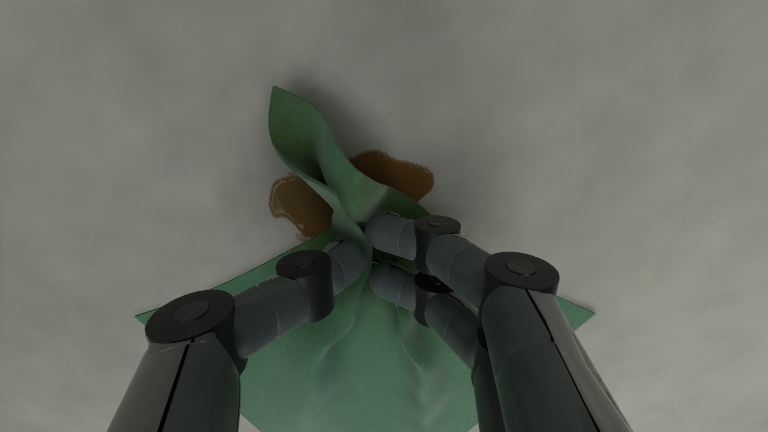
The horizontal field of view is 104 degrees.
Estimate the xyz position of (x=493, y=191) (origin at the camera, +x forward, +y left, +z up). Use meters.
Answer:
(0.124, -0.045, 0.010)

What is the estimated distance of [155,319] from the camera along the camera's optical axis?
75 millimetres

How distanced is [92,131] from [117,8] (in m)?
0.04

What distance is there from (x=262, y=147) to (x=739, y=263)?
22.5 cm

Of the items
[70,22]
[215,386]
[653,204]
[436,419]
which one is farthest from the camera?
[436,419]

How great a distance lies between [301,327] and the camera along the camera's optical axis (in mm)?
143

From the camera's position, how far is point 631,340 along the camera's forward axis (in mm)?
165

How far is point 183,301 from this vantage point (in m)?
0.08

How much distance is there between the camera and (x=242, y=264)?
13.4 centimetres

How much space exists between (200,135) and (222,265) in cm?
5.7

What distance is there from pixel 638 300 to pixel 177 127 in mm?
222

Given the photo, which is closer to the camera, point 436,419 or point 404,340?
point 404,340

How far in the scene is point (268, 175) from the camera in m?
0.12

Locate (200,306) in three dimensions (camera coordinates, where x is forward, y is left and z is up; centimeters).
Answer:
(7.9, 4.8, -2.4)

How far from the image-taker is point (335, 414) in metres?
0.18

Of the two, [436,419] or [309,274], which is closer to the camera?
[309,274]

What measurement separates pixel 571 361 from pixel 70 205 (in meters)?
0.17

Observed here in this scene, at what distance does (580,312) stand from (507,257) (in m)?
0.10

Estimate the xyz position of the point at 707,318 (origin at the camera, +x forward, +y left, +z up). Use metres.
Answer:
(0.160, -0.172, -0.055)

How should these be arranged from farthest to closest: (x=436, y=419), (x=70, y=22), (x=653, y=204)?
(x=436, y=419), (x=653, y=204), (x=70, y=22)

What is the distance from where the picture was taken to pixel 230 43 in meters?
0.10

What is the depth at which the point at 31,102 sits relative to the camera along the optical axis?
103mm

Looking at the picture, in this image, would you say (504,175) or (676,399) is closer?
(504,175)
